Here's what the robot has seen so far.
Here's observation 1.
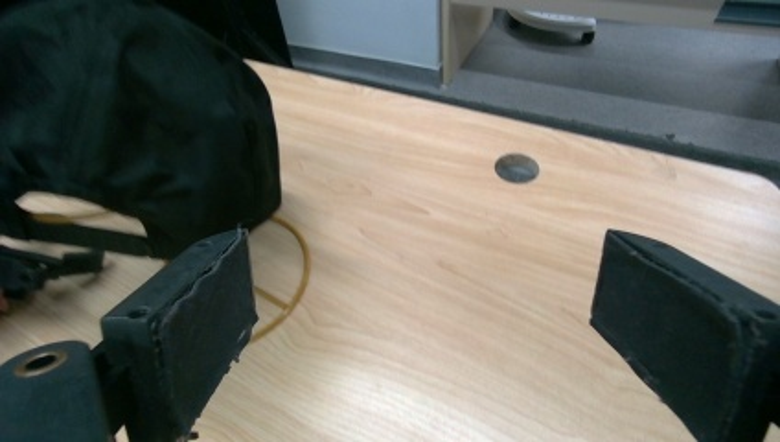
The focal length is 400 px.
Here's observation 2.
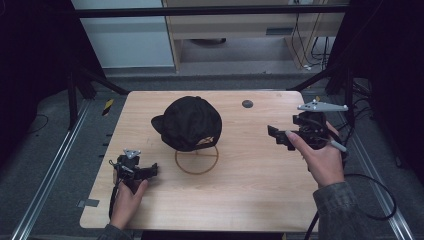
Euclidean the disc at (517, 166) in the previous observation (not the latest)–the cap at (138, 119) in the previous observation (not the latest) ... 38.5 cm
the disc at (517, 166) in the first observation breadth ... 4.9 cm
